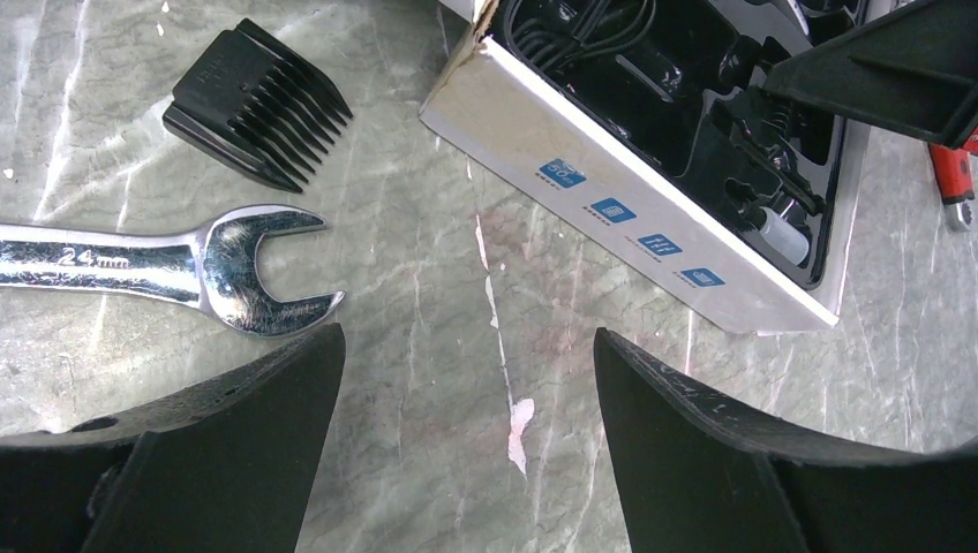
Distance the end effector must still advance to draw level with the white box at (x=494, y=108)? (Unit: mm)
Approximately 86 mm.
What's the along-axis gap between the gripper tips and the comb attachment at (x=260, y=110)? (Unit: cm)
Approximately 7.7 cm.
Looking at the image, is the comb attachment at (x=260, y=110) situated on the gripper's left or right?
Left.
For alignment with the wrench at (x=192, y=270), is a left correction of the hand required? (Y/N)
Y.
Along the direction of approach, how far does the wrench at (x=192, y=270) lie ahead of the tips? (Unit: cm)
Approximately 2.4 cm.
